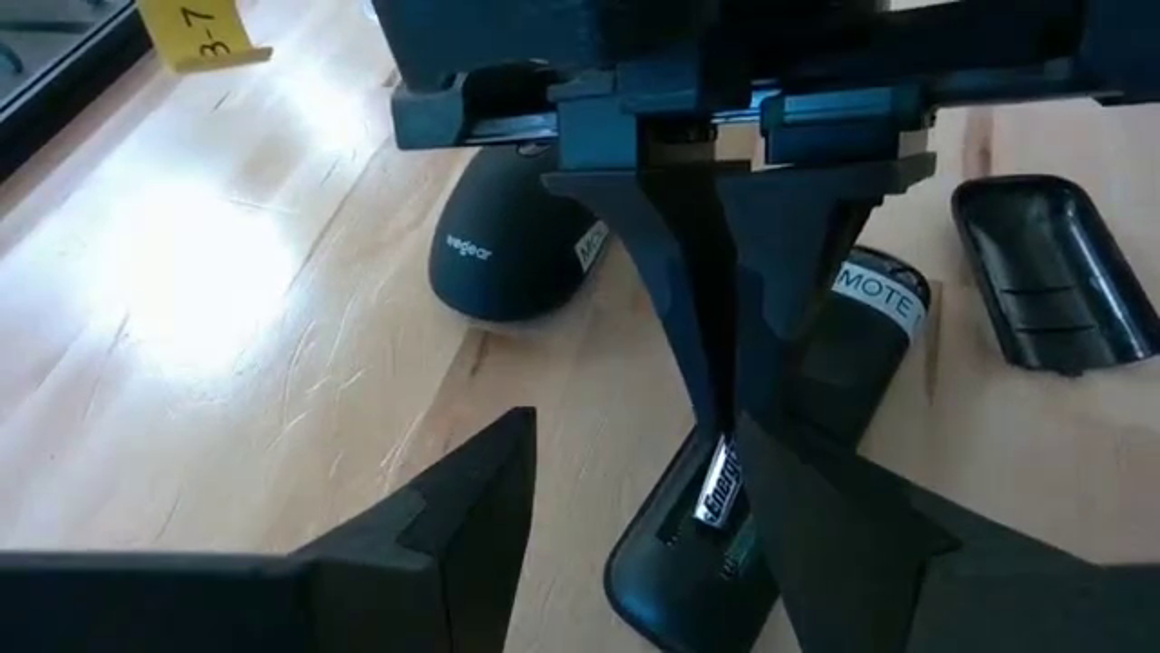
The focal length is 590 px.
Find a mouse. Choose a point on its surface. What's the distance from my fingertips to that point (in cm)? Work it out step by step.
Where the fingertips would meet: pixel (638, 434), depth ≈ 11.0 cm
Mouse: pixel (512, 254), depth ≈ 20.4 cm
Ahead = object depth − fingertip depth = 20.4 − 11.0 = 9.4 cm
Right of the fingertips ≈ -3.5 cm
Down from the fingertips ≈ -4.6 cm
Straight-line distance = √(ahead² + right² + down²) = √(9.4² + (-3.5)² + (-4.6)²) = 11.0 cm
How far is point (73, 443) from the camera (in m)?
0.23
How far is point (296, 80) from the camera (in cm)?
34.1
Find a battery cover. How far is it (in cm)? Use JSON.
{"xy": [1050, 269], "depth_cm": 18.4}
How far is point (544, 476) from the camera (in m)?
0.19
